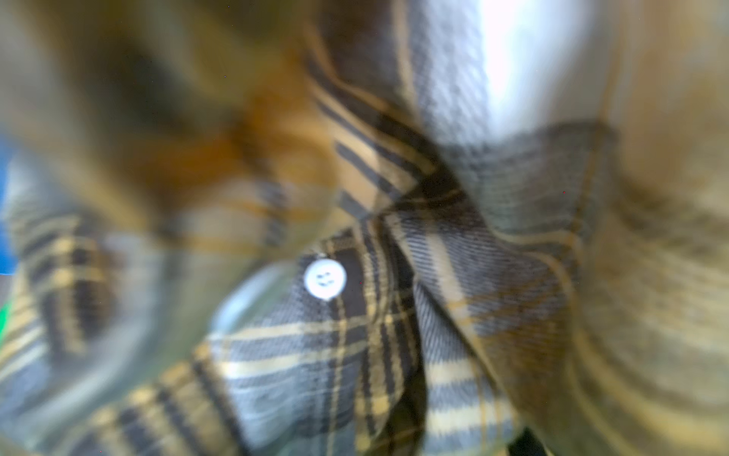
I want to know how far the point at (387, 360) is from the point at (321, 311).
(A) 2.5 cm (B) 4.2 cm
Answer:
(A)
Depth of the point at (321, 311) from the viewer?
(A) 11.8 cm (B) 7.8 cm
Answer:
(B)
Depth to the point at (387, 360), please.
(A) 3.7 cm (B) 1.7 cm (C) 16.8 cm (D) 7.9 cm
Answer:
(D)
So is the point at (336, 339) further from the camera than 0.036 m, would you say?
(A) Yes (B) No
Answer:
(A)
